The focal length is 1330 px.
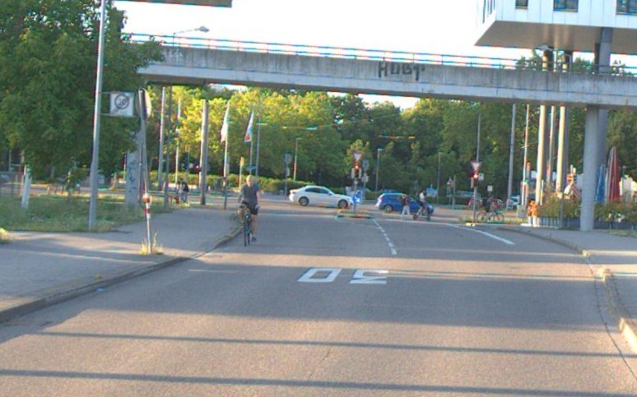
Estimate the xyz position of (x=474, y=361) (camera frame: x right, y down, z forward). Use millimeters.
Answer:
(1475, 1472, 12528)

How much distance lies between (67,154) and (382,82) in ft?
69.9

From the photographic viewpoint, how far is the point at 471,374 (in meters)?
11.6

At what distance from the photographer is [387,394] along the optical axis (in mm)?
10337

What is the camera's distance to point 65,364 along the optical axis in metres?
12.0

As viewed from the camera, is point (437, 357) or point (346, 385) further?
point (437, 357)

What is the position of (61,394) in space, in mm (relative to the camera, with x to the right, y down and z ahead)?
(-1942, 1420, 10254)

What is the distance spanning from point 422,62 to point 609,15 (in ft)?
44.7

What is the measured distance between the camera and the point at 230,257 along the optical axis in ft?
101

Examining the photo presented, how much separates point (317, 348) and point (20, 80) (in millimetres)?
29940

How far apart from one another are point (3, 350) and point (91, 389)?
2.63 meters

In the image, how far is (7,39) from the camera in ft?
140

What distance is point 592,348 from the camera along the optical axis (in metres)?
13.8

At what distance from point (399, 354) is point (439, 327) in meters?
2.74

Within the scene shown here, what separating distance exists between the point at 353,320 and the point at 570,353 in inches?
142

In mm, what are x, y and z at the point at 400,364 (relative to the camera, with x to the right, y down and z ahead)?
(767, 1476, 12399)

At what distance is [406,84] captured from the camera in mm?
59191

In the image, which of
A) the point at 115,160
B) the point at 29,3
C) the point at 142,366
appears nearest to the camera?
the point at 142,366

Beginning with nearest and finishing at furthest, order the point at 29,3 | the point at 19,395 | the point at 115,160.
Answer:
the point at 19,395 → the point at 29,3 → the point at 115,160

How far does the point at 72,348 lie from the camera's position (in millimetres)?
13093

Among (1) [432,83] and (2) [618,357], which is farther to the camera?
(1) [432,83]

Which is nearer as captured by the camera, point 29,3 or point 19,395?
point 19,395

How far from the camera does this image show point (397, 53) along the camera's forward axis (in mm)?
59302
